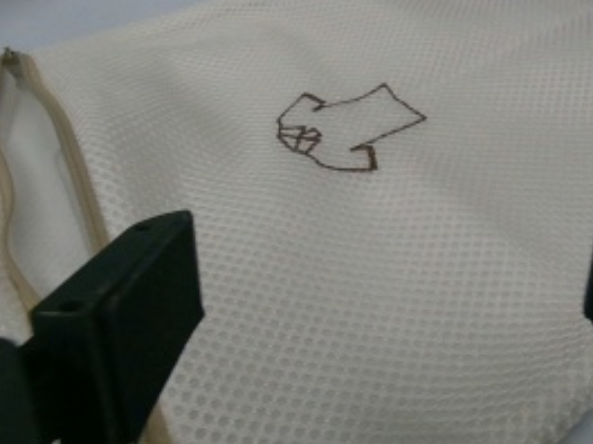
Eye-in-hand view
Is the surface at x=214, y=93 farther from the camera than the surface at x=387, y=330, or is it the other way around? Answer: The surface at x=214, y=93
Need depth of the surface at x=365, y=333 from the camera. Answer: 15.3 cm
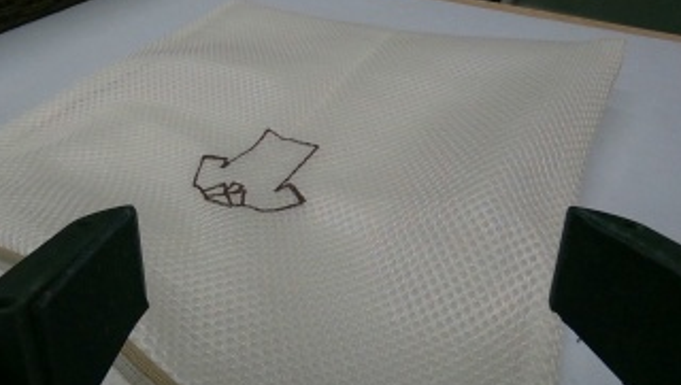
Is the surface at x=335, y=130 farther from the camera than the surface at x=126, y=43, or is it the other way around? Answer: The surface at x=126, y=43
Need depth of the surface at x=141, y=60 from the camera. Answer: 30.7 cm
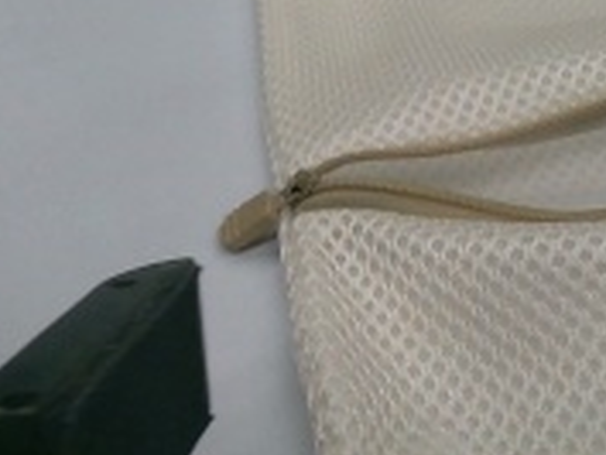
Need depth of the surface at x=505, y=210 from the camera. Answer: 16.9 cm
